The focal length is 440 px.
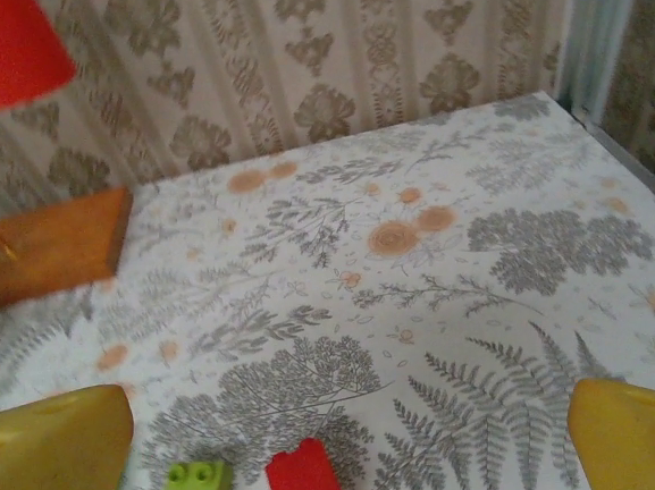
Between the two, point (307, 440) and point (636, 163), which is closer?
point (307, 440)

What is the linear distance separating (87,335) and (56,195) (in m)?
0.24

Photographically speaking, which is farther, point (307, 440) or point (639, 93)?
point (639, 93)

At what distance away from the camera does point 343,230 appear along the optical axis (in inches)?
15.22

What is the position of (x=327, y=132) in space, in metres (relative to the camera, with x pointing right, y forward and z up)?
(0.000, 0.506, 0.129)

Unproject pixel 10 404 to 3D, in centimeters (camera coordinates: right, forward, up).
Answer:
(-22.7, 32.6, -11.4)

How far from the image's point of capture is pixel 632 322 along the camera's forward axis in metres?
0.27

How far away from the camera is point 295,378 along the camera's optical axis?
29.6 cm

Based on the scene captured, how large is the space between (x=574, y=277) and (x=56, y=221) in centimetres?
47.2

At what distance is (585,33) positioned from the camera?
43.1 centimetres

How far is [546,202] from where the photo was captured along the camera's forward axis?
362 millimetres

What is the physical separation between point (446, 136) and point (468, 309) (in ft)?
0.71

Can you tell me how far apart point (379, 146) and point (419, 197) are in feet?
0.31

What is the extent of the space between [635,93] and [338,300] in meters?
0.36

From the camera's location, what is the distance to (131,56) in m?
0.42

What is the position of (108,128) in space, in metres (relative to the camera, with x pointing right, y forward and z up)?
(-0.231, 0.472, 0.123)

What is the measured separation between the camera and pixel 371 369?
0.29 meters

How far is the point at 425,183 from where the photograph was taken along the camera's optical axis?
41.0cm

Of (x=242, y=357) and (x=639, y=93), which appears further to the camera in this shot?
(x=639, y=93)

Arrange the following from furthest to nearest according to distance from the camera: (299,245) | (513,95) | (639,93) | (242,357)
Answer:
(513,95), (639,93), (299,245), (242,357)

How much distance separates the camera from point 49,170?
0.50m

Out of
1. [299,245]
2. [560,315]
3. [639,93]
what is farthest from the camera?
[639,93]

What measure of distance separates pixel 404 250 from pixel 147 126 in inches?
12.23
